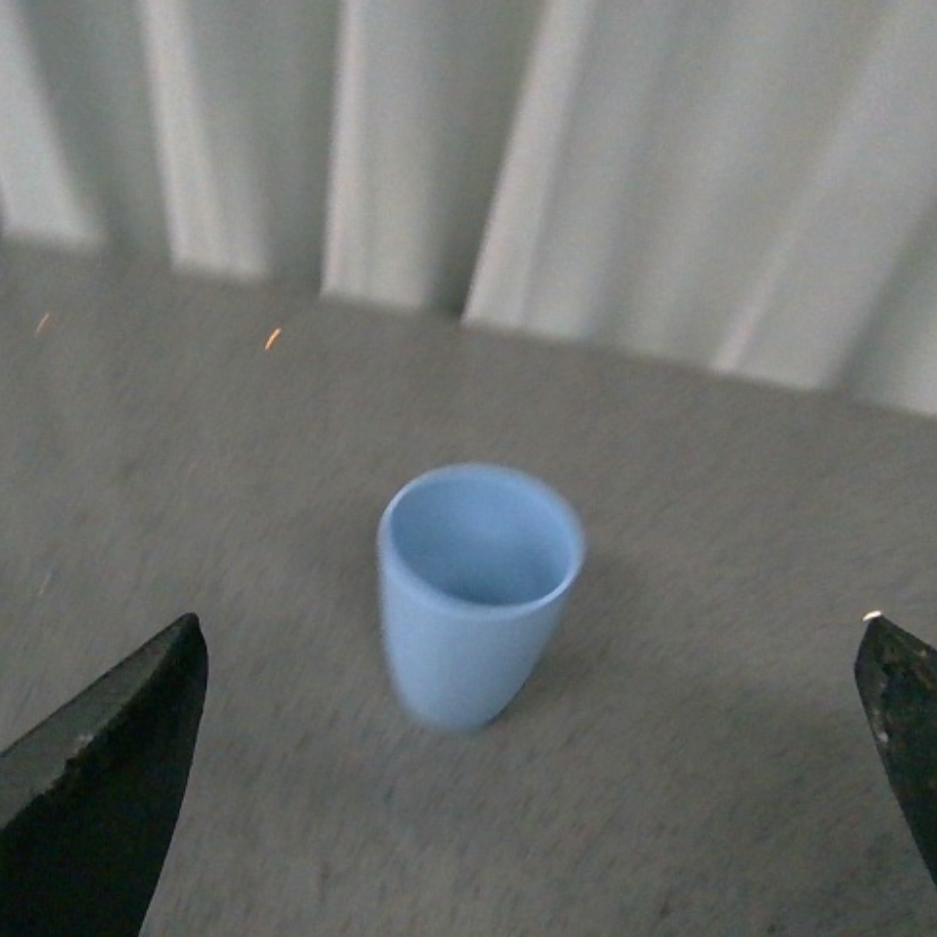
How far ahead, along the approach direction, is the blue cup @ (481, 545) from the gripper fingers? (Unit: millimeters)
215

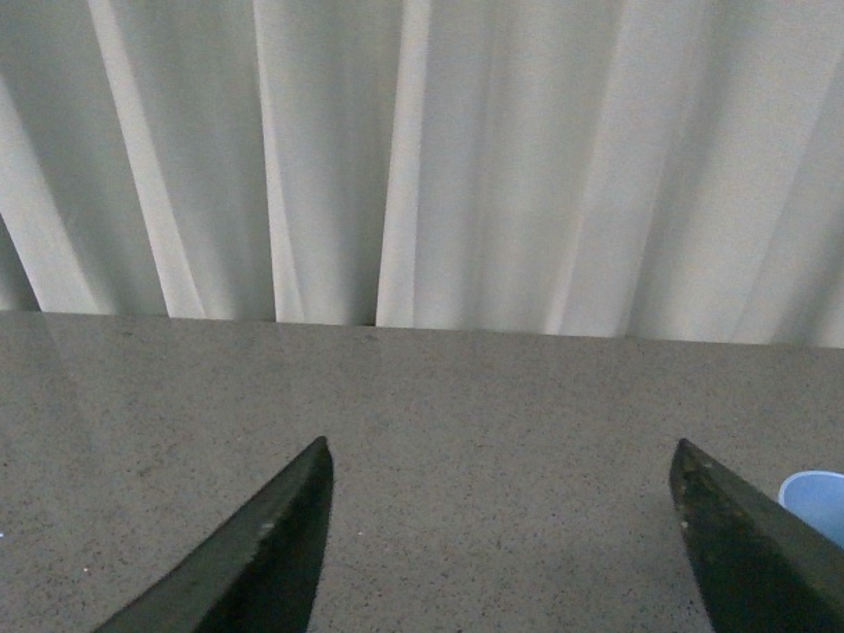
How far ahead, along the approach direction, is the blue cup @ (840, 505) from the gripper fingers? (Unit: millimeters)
154

